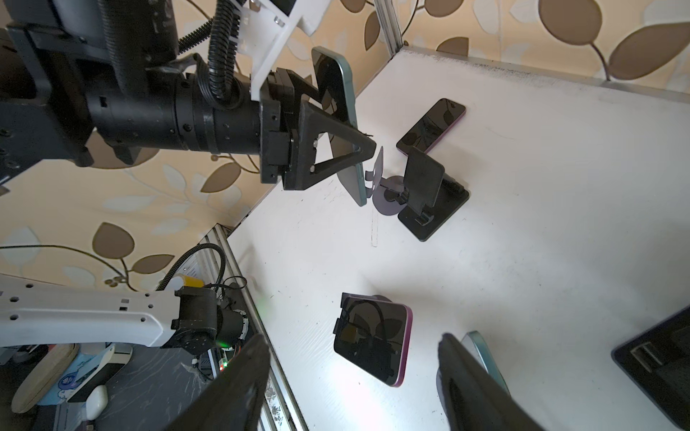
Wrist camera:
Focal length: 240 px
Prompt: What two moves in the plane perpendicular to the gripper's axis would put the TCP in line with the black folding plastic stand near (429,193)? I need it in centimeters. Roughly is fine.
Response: right: 11 centimetres, down: 5 centimetres

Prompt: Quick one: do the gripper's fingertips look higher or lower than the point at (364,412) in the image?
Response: higher

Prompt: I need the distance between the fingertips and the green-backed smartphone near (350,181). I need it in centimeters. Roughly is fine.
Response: 19 centimetres

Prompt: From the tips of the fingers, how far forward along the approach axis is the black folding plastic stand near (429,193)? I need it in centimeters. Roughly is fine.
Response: 27 centimetres

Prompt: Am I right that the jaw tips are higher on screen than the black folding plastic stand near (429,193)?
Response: no

